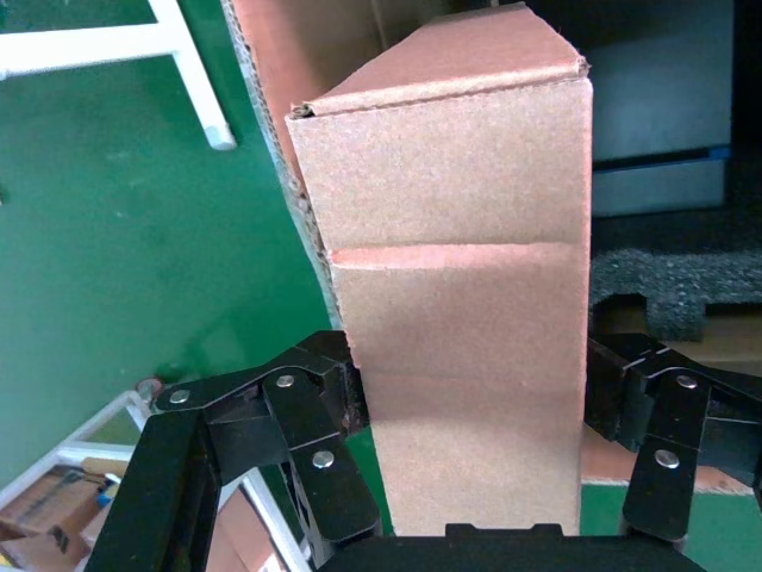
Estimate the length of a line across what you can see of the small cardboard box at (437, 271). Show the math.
Real size: about 5.7 cm
Endpoints: (330, 272), (589, 270)
Apparent size = sqrt((589 - 330)^2 + (272 - 270)^2) = 259 px
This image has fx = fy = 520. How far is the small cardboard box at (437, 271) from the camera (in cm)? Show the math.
Distance from the camera = focal length * real size / apparent size = 520 * 5.7 / 259 = 11.4 cm
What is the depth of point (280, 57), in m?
0.246
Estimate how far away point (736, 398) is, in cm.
11.4
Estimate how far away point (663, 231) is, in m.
0.405
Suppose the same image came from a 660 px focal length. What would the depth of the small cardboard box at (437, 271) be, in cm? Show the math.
Distance from the camera = focal length * real size / apparent size = 660 * 5.7 / 259 = 14.5 cm
